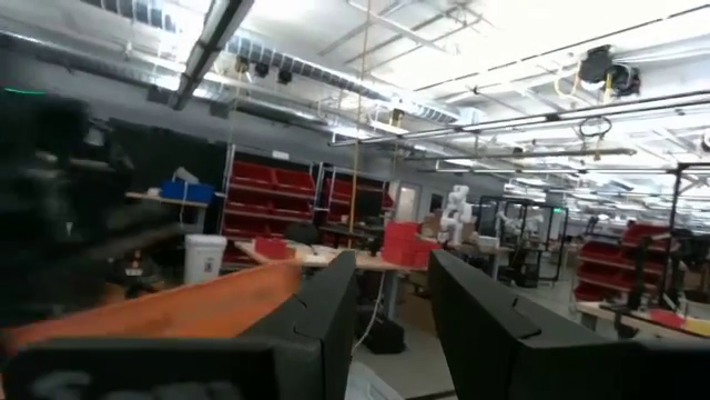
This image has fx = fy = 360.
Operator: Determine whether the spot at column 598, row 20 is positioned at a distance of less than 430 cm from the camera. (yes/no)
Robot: yes
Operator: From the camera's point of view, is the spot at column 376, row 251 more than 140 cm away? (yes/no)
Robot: yes
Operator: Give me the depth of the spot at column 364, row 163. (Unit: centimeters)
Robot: approx. 565.5 cm
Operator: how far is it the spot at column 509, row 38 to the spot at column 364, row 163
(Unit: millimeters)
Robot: approx. 2787 mm
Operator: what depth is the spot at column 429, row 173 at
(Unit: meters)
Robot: approx. 5.617 m
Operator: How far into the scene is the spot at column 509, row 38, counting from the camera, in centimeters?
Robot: approx. 342.2 cm
